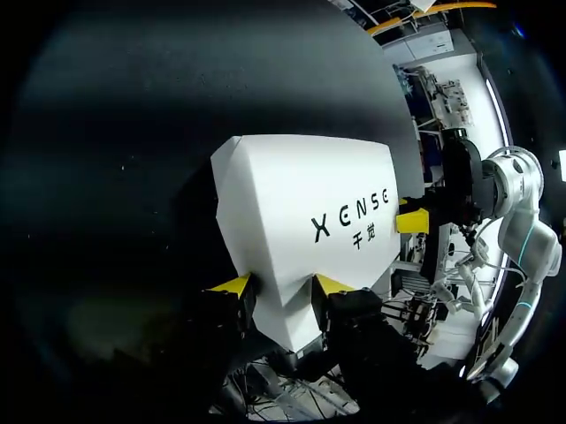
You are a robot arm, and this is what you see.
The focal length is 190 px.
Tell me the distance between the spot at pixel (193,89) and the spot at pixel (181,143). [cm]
Around 4.4 centimetres
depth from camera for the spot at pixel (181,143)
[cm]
Around 10.1 centimetres
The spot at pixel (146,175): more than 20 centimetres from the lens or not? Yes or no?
No
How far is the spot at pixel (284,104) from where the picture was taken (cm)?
Around 15.1 centimetres
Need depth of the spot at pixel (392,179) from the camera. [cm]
Around 18.8 centimetres
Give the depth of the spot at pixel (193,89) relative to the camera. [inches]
Around 4.0 inches
